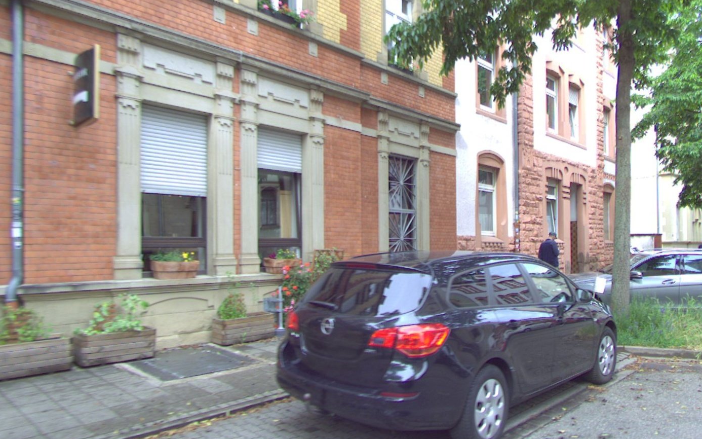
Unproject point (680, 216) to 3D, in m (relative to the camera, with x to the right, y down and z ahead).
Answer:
(19.21, -0.15, 29.11)

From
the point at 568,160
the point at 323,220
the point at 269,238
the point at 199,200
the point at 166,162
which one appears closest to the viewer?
the point at 166,162

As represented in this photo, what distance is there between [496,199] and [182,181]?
9.65m

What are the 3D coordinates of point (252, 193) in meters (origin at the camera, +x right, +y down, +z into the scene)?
(-1.95, -0.50, 10.08)

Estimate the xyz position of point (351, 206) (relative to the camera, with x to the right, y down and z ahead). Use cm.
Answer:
(1, -25, 983)

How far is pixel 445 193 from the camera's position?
12347 mm

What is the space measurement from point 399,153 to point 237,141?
4275 millimetres

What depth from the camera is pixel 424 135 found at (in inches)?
465

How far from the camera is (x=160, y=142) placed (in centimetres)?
742

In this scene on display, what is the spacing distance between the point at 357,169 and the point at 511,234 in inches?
261

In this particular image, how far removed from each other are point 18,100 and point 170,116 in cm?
197

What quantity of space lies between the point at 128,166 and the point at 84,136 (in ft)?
2.06

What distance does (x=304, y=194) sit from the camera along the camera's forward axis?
9.19m

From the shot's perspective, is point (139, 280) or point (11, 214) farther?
point (139, 280)

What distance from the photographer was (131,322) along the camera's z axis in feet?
21.0

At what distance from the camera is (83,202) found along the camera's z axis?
6.46m

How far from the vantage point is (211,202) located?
7791 millimetres

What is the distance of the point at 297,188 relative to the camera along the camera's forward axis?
9.33 m

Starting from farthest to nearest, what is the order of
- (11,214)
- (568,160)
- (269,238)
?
(568,160) → (269,238) → (11,214)

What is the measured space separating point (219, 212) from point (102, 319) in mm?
2194

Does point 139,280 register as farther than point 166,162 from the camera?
No

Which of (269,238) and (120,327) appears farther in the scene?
(269,238)

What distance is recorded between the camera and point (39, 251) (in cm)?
609
